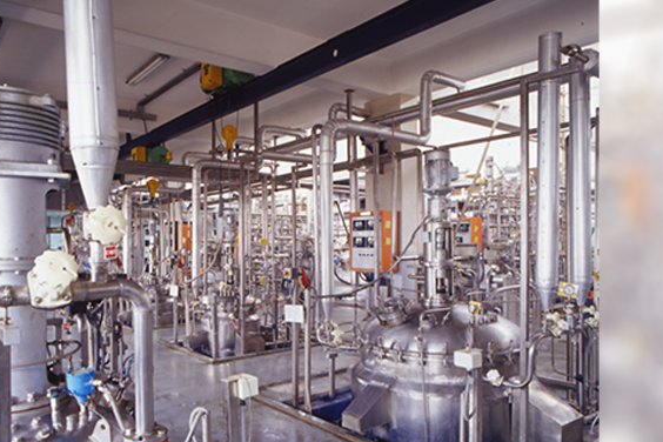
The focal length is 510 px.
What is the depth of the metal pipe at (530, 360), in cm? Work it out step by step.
Edges: (550, 334), (510, 388)
Real size ~ 42.9 cm
Size in pixels = sqrt((550 - 510)**2 + (388 - 334)**2) = 67 px
Depth = focal length * real size / size in pixels = 510 * 42.9 / 67 = 326.6 cm
